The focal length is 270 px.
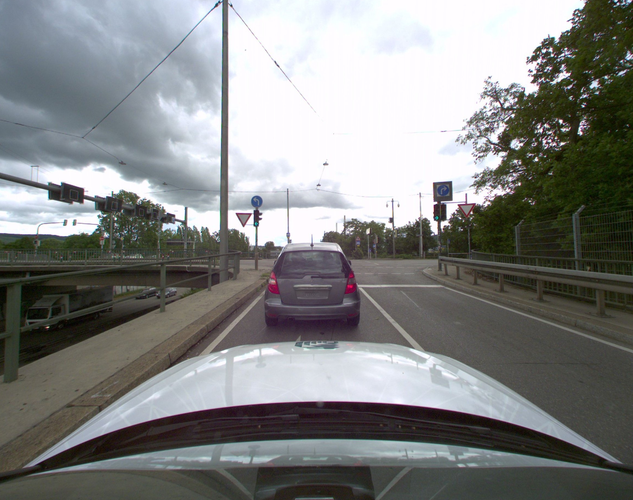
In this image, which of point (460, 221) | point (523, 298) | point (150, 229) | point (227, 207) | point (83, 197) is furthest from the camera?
point (150, 229)

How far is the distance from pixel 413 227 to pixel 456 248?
784cm

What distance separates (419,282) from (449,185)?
246 inches

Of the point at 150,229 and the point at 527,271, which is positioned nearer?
the point at 527,271

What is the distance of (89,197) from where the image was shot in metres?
22.2

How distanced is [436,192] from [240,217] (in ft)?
33.7

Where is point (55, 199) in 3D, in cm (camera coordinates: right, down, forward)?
(-1989, -376, 1979)

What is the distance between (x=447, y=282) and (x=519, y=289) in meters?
2.30

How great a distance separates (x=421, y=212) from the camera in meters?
46.0

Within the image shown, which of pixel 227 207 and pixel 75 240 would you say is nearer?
pixel 227 207

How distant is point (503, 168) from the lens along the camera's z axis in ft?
51.7

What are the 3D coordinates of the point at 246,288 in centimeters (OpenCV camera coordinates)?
(-215, 114, 812)

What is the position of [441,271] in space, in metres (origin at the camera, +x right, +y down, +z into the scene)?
(6.19, 1.04, 13.29)

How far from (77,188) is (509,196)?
3055cm

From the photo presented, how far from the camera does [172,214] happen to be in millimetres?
35044

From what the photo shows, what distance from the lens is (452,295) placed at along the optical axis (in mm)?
7694

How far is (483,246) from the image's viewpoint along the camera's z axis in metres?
14.0

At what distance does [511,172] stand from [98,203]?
1309 inches

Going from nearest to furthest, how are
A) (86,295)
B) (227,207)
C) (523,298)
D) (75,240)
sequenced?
(523,298)
(227,207)
(86,295)
(75,240)

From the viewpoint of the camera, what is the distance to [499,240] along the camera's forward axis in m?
13.2

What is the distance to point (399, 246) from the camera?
49320mm

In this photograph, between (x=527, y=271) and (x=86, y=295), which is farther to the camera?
(x=86, y=295)

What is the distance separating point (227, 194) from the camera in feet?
33.4
